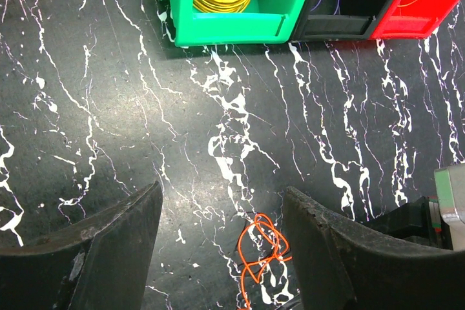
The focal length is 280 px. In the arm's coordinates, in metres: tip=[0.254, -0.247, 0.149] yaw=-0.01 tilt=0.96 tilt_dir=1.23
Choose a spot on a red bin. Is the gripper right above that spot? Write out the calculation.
Red bin: at (413, 17)
Spot straight below the gripper: (163, 177)
Error right in the image ≈ 0.300 m
Error up in the image ≈ 0.197 m
Image right, in the arm's axes = (cos(yaw), sin(yaw)) = (cos(-0.01), sin(-0.01)) = (1.000, -0.010)
Image up, in the arm's axes = (-sin(yaw), cos(yaw)) = (0.010, 1.000)
Move = error right · image right + error up · image up = 0.300 · (1.000, -0.010) + 0.197 · (0.010, 1.000) = (0.302, 0.194) m
New position = tip + move = (0.254, -0.247) + (0.302, 0.194) = (0.556, -0.053) m
Distance to move = √(0.302² + 0.194²) = 0.359 m
Lined up (within 0.02 m)? 0.359 ≥ 0.02, so no
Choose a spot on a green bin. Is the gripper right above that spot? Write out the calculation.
Green bin: at (262, 25)
Spot straight below the gripper: (163, 177)
Error right in the image ≈ 0.084 m
Error up in the image ≈ 0.146 m
Image right, in the arm's axes = (cos(yaw), sin(yaw)) = (cos(-0.01), sin(-0.01)) = (1.000, -0.010)
Image up, in the arm's axes = (-sin(yaw), cos(yaw)) = (0.010, 1.000)
Move = error right · image right + error up · image up = 0.084 · (1.000, -0.010) + 0.146 · (0.010, 1.000) = (0.085, 0.145) m
New position = tip + move = (0.254, -0.247) + (0.085, 0.145) = (0.339, -0.102) m
Distance to move = √(0.085² + 0.145²) = 0.168 m
Lined up (within 0.02 m)? 0.168 ≥ 0.02, so no
